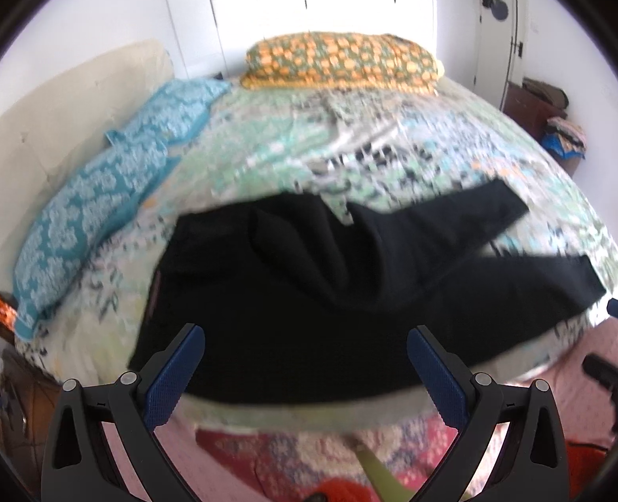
Is the surface at (371, 91) more remote from the camera than the surface at (140, 122)? Return JSON.
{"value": true}
At what distance from the camera does the orange patterned pillow at (339, 60) appear? [m] Return JSON.
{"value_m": 0.836}
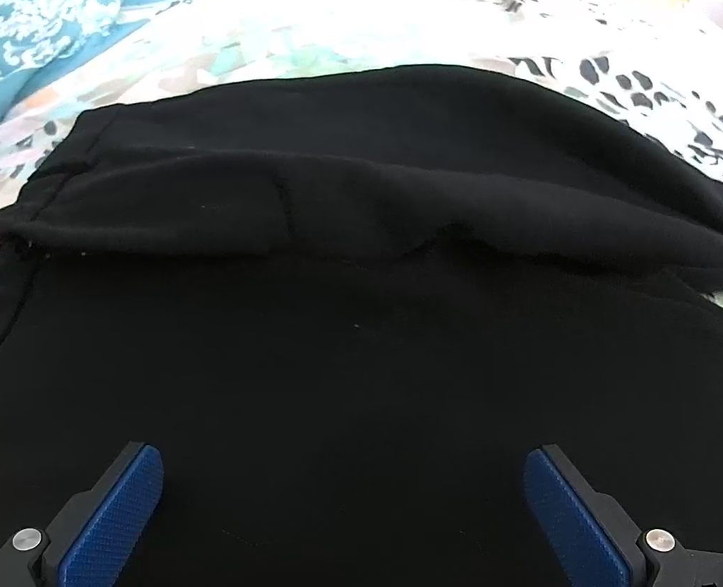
Is the black pants at (318, 363) more remote from the camera than the surface at (208, 486)? Return JSON.
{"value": true}
At what distance from the camera does the surface at (92, 164) appear? [m] Return JSON.
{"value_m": 0.202}
